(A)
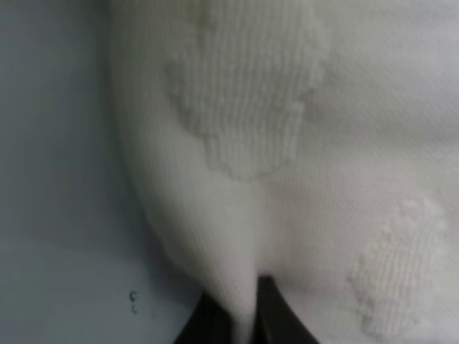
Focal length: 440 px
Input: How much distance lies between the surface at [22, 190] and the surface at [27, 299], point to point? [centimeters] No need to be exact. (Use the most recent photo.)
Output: 3 centimeters
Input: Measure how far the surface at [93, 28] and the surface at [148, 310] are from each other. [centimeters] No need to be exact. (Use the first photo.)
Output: 7 centimeters
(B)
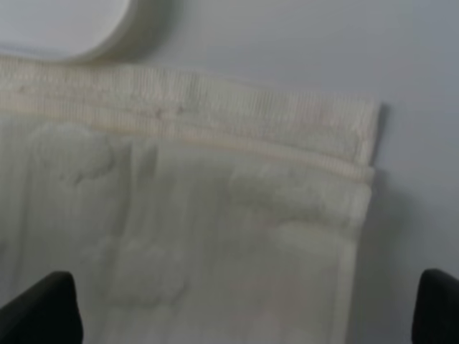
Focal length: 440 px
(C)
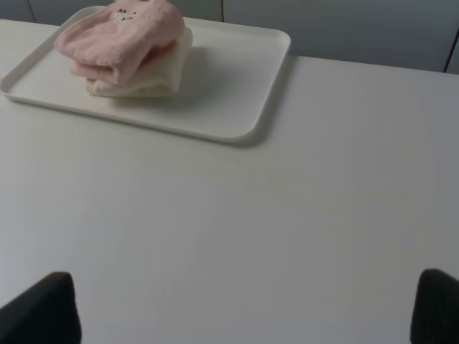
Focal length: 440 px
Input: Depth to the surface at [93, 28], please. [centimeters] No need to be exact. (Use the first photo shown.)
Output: 10 centimeters
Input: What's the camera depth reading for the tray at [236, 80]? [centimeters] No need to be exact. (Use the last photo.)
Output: 60 centimeters
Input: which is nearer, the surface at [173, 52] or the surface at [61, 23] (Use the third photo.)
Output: the surface at [173, 52]
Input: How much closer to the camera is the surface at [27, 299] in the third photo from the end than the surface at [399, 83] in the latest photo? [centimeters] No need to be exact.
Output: 47 centimeters
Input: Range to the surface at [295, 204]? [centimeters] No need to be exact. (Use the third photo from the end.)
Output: 11 centimeters
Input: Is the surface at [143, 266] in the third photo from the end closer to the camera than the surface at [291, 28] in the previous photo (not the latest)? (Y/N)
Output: Y
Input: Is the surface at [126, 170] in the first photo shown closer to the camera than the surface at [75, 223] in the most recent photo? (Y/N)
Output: Y
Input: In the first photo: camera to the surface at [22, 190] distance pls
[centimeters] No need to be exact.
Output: 11 centimeters
